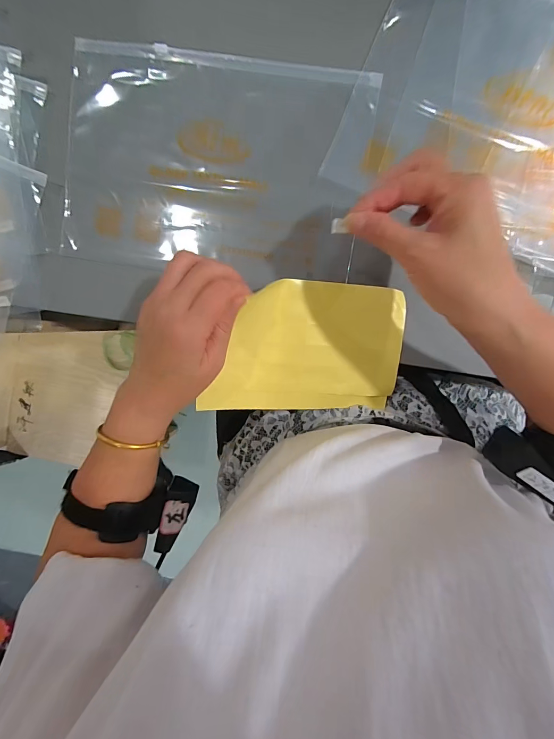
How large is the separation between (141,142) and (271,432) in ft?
1.10

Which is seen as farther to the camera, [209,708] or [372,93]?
[372,93]

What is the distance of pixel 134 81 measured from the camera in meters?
0.32

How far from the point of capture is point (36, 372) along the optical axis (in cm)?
78.5

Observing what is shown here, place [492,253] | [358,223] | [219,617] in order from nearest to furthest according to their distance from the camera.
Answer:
[219,617] < [492,253] < [358,223]

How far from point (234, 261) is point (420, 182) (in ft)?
0.59

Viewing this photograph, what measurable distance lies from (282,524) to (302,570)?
0.03 m

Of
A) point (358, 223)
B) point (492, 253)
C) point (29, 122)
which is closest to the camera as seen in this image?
point (492, 253)

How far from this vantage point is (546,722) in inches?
4.73

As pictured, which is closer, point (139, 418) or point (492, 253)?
point (492, 253)

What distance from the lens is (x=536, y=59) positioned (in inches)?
11.43

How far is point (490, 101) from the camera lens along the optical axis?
11.89 inches

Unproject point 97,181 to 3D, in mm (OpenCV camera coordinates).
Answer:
(-183, -192, 341)

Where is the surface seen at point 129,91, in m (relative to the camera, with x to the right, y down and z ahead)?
(-0.140, -0.265, 0.318)

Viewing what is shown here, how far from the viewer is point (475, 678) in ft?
0.44

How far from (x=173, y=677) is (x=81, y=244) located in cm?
37.5

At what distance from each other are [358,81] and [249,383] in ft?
0.98

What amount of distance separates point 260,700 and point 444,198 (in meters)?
0.28

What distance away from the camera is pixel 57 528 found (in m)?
0.30

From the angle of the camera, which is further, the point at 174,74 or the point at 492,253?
the point at 174,74

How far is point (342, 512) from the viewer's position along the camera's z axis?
0.23m

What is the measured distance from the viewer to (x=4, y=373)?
751 millimetres

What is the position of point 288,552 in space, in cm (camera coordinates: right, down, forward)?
(0.7, 10.9, 19.9)
